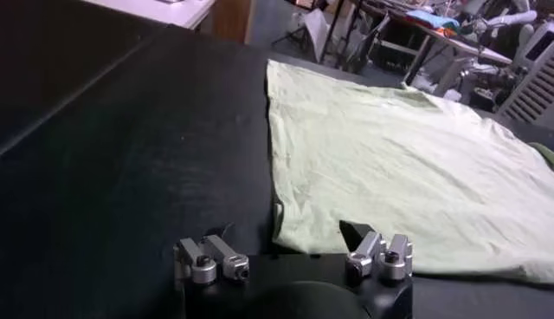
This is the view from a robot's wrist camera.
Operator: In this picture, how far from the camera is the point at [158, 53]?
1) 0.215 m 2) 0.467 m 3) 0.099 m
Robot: 2
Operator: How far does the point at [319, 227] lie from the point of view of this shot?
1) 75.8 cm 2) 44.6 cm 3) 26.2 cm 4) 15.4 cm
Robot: 3
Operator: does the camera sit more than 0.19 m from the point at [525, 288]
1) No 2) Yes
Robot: 2
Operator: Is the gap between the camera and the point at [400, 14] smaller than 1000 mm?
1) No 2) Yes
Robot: 1
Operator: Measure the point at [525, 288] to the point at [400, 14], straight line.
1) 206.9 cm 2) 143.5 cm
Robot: 1
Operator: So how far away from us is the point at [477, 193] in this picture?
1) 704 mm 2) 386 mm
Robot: 2
